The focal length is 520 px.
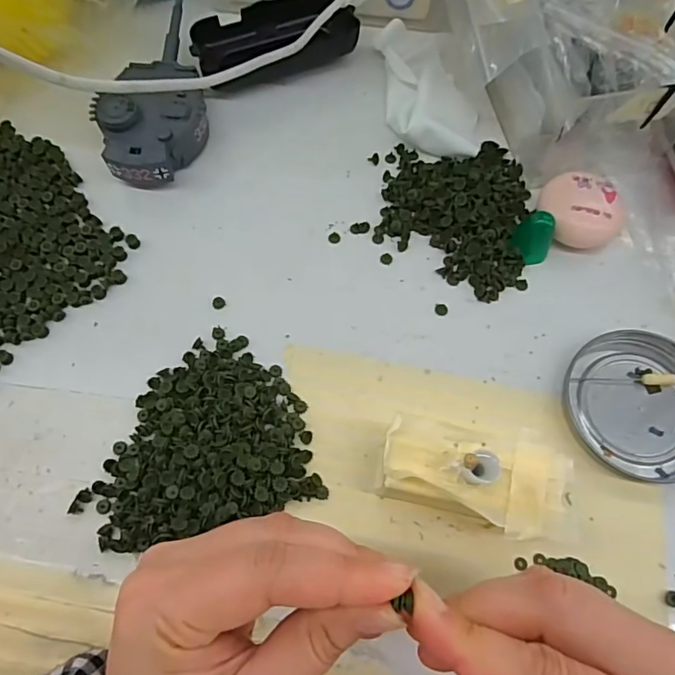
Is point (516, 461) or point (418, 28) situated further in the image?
point (418, 28)

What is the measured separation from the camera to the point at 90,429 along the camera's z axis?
0.27 m

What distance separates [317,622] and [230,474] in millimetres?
102

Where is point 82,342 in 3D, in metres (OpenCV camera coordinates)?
(-0.143, 0.003, 0.290)

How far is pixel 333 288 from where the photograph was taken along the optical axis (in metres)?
0.31

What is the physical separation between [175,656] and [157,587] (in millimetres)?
20

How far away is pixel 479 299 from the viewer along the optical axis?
0.30 metres

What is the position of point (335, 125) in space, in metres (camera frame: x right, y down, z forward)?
(-0.001, -0.143, 0.356)

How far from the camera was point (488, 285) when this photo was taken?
0.30 metres

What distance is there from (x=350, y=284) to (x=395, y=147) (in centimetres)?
10.3

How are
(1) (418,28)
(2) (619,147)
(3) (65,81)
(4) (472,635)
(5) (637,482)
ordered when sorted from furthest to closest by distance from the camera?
1. (1) (418,28)
2. (2) (619,147)
3. (5) (637,482)
4. (3) (65,81)
5. (4) (472,635)

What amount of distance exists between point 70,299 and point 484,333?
0.777 ft

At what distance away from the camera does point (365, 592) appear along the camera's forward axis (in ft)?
0.51

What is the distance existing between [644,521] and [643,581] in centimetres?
2.8

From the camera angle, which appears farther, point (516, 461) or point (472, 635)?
point (516, 461)

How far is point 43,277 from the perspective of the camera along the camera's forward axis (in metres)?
0.30

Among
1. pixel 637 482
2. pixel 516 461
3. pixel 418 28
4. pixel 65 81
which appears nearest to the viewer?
pixel 65 81

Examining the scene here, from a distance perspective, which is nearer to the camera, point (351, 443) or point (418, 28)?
point (351, 443)

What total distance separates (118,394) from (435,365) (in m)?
0.17

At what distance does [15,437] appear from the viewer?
0.27 meters

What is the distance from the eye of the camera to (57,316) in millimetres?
293

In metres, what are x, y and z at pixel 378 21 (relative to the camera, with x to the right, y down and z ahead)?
(0.029, -0.224, 0.378)

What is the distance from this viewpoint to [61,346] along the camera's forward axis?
28.9 centimetres
